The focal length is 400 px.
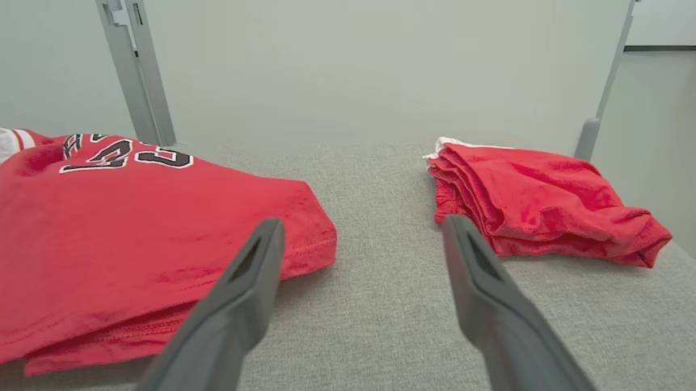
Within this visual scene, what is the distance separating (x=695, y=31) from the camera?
273.9 cm

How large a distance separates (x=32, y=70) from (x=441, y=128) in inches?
32.50

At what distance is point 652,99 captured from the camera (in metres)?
2.218

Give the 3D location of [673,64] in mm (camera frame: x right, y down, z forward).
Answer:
(2272, -918, 2713)

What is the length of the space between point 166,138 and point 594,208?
0.776 m

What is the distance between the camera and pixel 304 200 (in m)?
0.265

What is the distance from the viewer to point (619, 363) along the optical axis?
23.0 cm

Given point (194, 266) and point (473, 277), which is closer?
point (473, 277)

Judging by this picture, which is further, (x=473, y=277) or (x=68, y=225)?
(x=68, y=225)

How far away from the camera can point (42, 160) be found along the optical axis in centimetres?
31.8

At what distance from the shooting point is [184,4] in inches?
27.85

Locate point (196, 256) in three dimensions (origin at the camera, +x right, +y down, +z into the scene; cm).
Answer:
(-8.8, 3.6, 23.1)

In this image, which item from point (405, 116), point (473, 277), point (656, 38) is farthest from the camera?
point (656, 38)

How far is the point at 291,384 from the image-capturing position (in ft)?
0.704

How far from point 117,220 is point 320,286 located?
0.136 metres

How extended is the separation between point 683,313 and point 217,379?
0.322m

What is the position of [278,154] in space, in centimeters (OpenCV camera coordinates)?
(-8.0, -4.6, 45.3)

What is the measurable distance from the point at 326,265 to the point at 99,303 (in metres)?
0.130

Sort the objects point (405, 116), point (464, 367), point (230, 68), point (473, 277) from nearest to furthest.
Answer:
point (473, 277) < point (464, 367) < point (230, 68) < point (405, 116)

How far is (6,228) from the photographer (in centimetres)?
25.4

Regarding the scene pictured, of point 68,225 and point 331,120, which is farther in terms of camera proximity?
point 331,120

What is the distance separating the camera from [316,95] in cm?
82.7

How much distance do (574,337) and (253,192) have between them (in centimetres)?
22.4
